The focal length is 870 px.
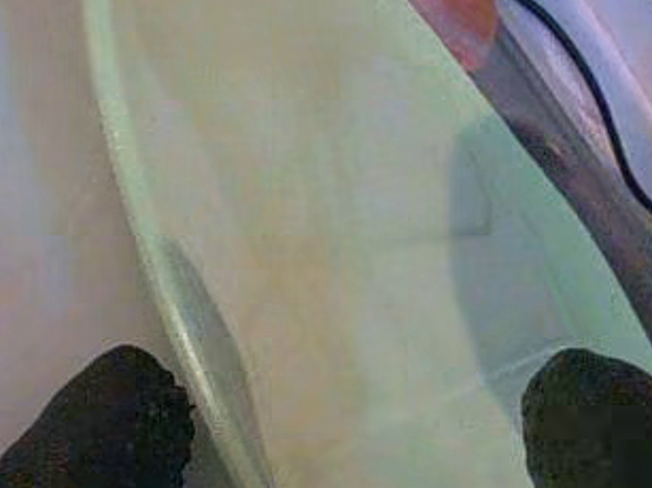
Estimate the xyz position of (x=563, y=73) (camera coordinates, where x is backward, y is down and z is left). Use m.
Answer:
(-0.536, -0.100, -0.141)

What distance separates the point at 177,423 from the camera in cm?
9.5

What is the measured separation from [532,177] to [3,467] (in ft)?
0.725

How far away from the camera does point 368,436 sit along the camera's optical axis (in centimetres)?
14.4

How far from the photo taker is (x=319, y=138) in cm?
18.7

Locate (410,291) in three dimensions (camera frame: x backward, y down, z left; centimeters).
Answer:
(-18.6, 1.1, -1.8)

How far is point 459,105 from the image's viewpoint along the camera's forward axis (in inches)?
9.52

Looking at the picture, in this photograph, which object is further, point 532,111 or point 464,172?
point 532,111

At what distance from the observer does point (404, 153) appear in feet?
0.707

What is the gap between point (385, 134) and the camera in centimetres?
21.2

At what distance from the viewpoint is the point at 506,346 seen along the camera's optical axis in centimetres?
20.9

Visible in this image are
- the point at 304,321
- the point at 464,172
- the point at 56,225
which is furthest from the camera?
the point at 464,172

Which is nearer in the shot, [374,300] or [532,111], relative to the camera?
[374,300]

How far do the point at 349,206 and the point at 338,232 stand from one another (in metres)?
0.010

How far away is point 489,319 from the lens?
20.9 cm

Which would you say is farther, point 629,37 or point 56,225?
point 629,37

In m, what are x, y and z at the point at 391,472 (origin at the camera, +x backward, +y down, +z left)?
(-0.142, 0.039, -0.011)

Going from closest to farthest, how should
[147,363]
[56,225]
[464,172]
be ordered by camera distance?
[147,363], [56,225], [464,172]

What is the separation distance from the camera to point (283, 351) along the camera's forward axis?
137mm

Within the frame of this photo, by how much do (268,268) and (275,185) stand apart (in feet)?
0.073

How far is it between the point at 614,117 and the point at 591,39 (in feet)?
0.163

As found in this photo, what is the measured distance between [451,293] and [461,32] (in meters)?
0.192
